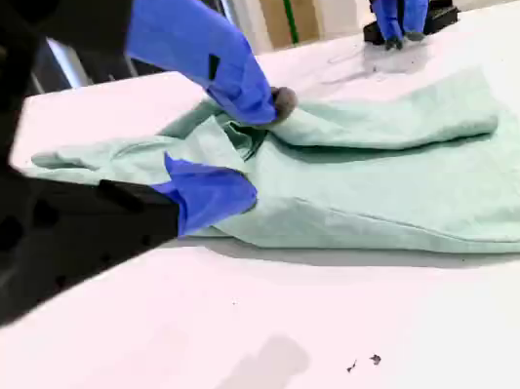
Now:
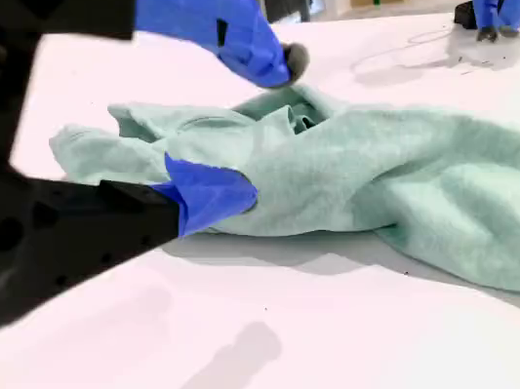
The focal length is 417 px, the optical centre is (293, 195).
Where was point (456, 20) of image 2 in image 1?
[366, 39]
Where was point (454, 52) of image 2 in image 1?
[368, 64]
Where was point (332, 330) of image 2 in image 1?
[296, 305]
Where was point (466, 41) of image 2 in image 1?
[377, 54]
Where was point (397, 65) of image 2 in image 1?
[320, 82]
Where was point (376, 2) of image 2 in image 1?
[295, 41]
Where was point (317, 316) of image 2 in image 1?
[281, 297]
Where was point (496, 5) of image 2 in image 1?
[396, 18]
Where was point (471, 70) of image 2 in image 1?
[386, 77]
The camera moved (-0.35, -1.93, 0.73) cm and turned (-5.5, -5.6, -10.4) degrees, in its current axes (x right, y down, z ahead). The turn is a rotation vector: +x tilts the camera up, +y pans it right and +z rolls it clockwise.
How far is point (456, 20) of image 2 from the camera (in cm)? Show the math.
In image 1: (366, 39)
Lens distortion: too large to triangulate
Depth by eye ≈ 47.3 cm
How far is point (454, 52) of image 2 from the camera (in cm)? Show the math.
In image 1: (368, 64)
Lens distortion: too large to triangulate
Depth by eye ≈ 38.6 cm
